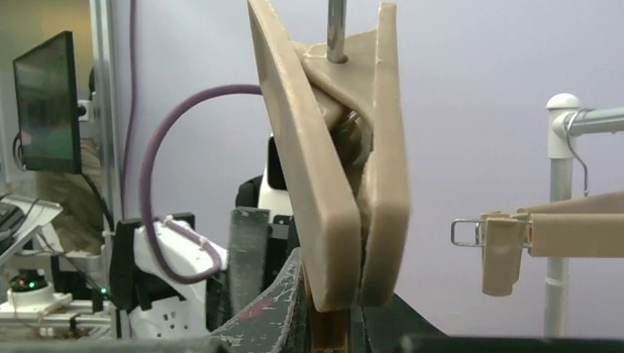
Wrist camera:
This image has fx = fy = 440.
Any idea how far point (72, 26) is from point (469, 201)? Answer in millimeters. Roughly 3665 mm
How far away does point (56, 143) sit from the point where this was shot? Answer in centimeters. Roughly 72.2 cm
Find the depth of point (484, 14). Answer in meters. Roughly 0.741 m
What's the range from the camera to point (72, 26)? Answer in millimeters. Roughly 3525 mm
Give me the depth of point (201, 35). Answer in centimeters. Roughly 79.9 cm
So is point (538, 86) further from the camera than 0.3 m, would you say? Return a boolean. True
